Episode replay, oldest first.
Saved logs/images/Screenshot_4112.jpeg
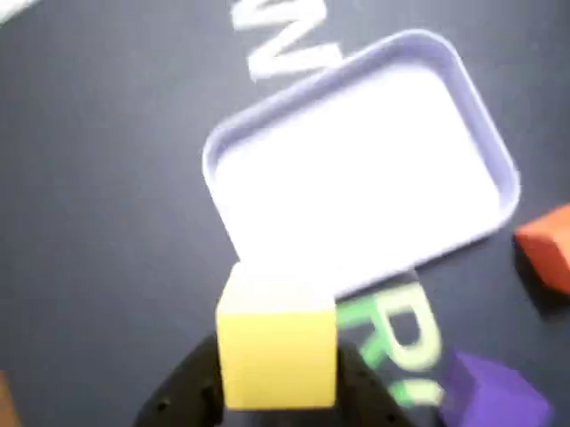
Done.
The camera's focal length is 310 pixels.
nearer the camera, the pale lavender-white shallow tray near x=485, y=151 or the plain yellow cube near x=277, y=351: plain yellow cube
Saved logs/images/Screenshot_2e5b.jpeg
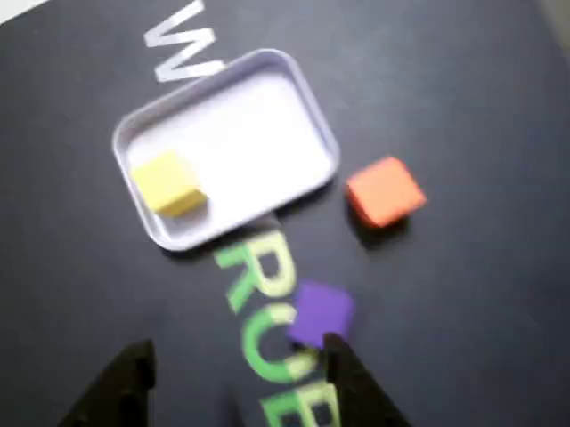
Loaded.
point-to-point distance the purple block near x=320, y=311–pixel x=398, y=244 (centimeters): 6.4
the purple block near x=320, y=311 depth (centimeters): 16.0
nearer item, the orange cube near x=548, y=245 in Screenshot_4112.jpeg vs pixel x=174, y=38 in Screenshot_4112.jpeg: orange cube near x=548, y=245 in Screenshot_4112.jpeg
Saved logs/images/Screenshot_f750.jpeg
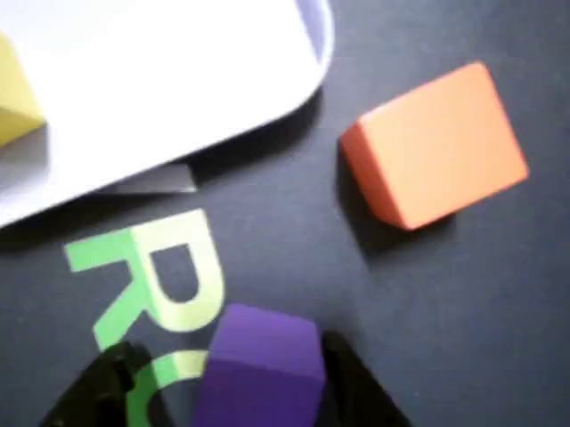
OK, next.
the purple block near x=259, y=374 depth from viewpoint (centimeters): 8.2
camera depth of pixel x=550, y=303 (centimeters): 11.7
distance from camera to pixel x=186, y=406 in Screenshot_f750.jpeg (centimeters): 11.9
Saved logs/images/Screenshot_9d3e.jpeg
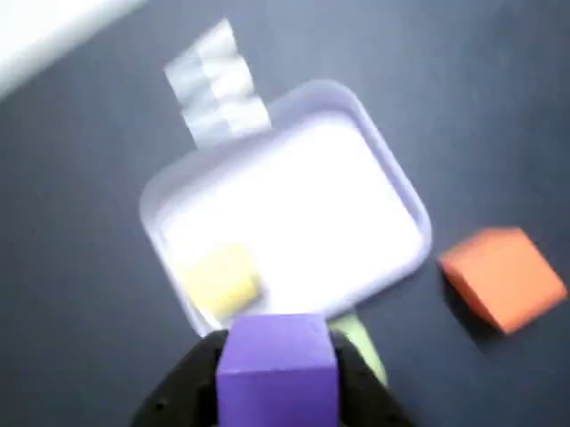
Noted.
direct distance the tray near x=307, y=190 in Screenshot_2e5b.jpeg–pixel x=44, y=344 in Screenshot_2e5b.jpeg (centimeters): 18.3
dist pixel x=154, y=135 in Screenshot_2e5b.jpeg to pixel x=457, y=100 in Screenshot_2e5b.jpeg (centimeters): 18.4
